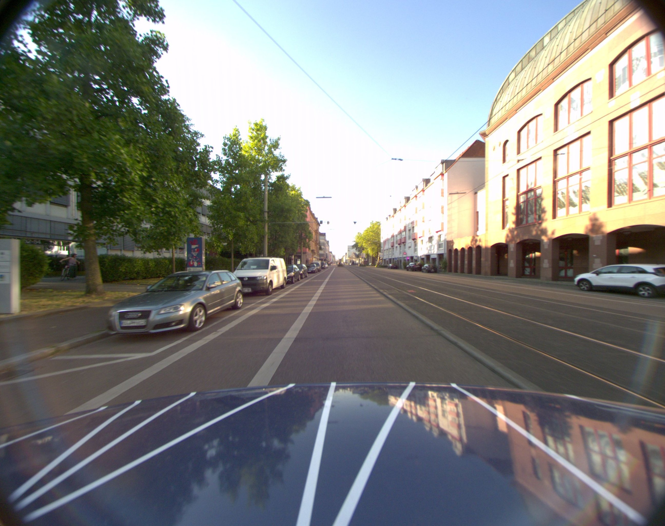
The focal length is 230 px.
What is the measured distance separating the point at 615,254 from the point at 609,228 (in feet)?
14.4

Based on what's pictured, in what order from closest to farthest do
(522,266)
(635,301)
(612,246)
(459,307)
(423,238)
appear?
(459,307), (635,301), (612,246), (522,266), (423,238)

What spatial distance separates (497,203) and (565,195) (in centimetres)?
710

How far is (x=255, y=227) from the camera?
70.5 ft

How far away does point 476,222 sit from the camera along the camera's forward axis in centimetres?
3592

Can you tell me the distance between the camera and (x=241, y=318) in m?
7.35

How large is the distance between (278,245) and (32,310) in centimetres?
2887

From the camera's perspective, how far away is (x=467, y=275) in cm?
3052

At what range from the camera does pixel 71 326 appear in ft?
20.4

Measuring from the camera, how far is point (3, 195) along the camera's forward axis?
5.89m

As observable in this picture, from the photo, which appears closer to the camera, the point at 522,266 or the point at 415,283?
the point at 415,283

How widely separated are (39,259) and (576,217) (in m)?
31.4

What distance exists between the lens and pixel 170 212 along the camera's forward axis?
9.49m

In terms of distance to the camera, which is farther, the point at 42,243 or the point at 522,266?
the point at 522,266

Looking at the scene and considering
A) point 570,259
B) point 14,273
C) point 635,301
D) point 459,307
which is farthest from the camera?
point 570,259

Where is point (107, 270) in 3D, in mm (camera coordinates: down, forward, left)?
(266, 13709, 13263)

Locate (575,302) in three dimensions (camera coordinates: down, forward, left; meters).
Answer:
(2.03, 12.86, -13.32)

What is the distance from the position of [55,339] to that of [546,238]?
2745 cm

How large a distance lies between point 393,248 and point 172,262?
63.7 meters

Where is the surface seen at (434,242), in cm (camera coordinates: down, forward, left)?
(-409, 4107, -1782)

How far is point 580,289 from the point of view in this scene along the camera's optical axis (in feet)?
46.1

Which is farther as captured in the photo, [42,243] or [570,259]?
[570,259]

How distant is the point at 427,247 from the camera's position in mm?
44580
